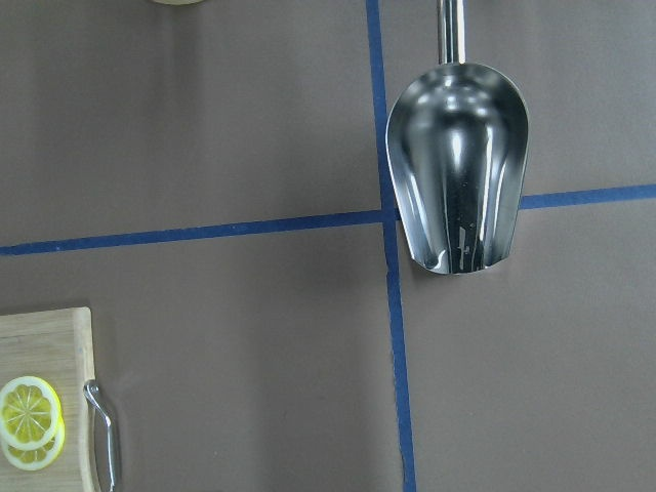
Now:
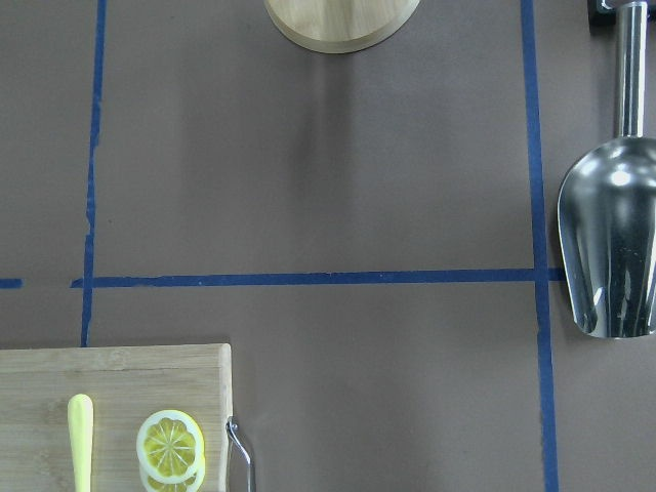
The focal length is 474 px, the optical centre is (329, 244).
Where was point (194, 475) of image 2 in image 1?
[52, 439]
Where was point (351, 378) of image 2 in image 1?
[208, 333]
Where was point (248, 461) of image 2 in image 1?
[108, 423]
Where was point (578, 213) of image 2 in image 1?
[407, 146]
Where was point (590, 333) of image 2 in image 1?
[433, 270]
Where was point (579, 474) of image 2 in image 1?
[431, 411]
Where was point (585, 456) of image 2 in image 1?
[436, 393]
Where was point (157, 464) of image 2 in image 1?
[15, 432]
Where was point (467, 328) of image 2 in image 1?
[319, 274]
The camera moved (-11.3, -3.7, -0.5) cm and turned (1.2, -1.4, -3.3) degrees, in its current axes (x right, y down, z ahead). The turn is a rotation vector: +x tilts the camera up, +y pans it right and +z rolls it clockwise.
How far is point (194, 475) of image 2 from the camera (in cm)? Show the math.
Same point in image 1: (52, 439)
Lens distortion: small
With the camera's turn undone = (52, 439) rotated by (-1.2, 1.4, 3.3) degrees = (54, 432)
Disparity in x = 54 - 194 = -140 px
Pixels from centre = 54 - 329 = -275 px
Depth = (focal length × move right - pixels from centre × move ahead) / disparity = (474 × (-11.3) - (-275) × (-0.5)) / (-140) = (-5356.2 - 137.5) / (-140) = -5493.7 / (-140) = 39.2 cm
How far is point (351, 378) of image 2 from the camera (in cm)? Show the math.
Same point in image 1: (208, 333)
Lens distortion: small
With the camera's turn undone = (208, 333) rotated by (-1.2, 1.4, 3.3) degrees = (215, 336)
Disparity in x = 215 - 351 = -136 px
Pixels from centre = 215 - 329 = -114 px
Depth = (focal length × move right - pixels from centre × move ahead) / disparity = (474 × (-11.3) - (-114) × (-0.5)) / (-136) = (-5356.2 - 57) / (-136) = -5413.2 / (-136) = 39.8 cm
